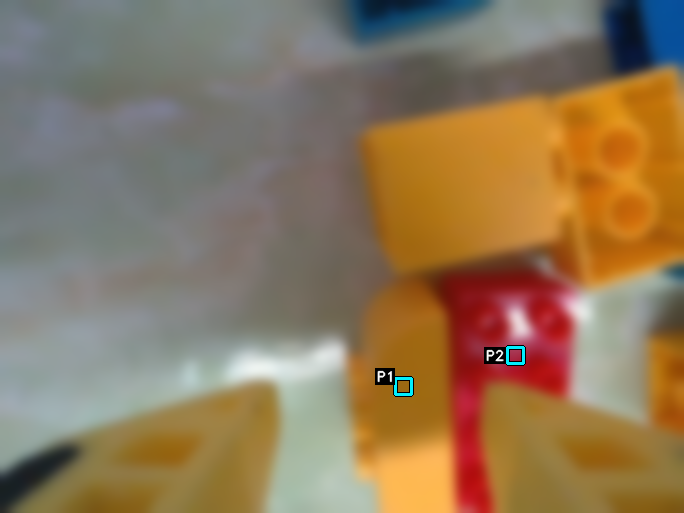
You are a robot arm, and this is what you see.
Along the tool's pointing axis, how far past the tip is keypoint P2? 22 mm
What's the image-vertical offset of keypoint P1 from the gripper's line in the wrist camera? 12 mm down
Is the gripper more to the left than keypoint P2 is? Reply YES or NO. YES
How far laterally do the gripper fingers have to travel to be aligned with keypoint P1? 6 mm to the right
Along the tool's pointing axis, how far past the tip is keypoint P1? 8 mm
